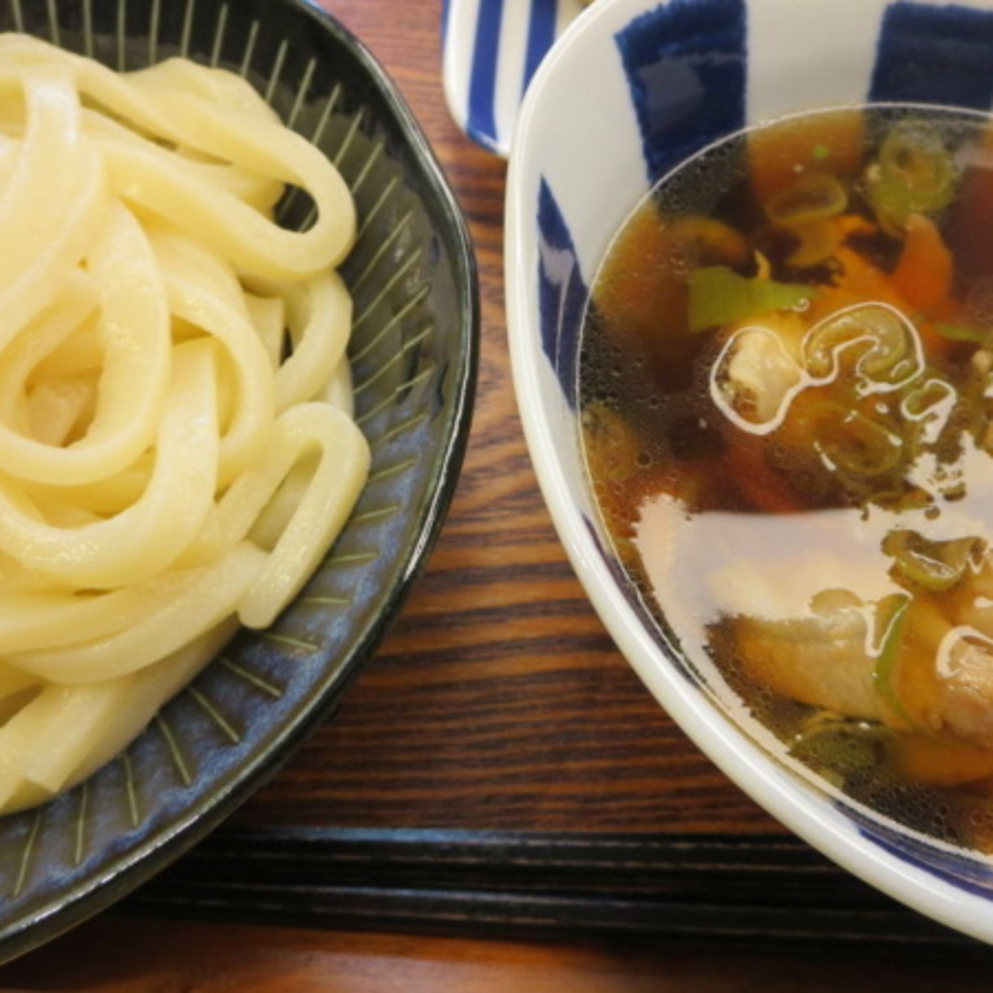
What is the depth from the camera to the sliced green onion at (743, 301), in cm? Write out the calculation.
Opposite edges: (687, 312), (812, 289)
Actual span across the line of sight: about 2.0 cm
Span in the image = sqrt((812 - 687)^2 + (312 - 289)^2) = 127 px
Focal length: about 1100 px
Distance from the camera = focal length * actual span / span in the image = 1100 * 2.0 / 127 = 17.3 cm
